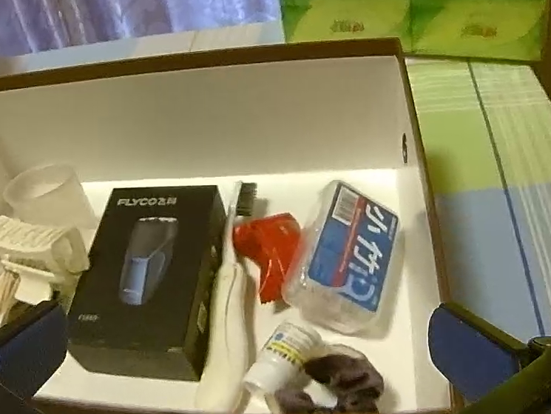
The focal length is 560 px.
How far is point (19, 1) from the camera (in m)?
1.268
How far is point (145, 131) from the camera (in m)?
0.412
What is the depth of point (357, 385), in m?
0.271
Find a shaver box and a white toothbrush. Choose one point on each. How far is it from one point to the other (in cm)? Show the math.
Shaver box: at (140, 301), depth ≈ 31.1 cm
White toothbrush: at (219, 392), depth ≈ 30.2 cm
Offset in the image plane ≈ 6.9 cm
Depth offset = 31.1 − 30.2 = 0.9 cm
Total distance = √(offset in the image plane² + depth offset²) = √(6.9² + 0.9²) = 7.0 cm
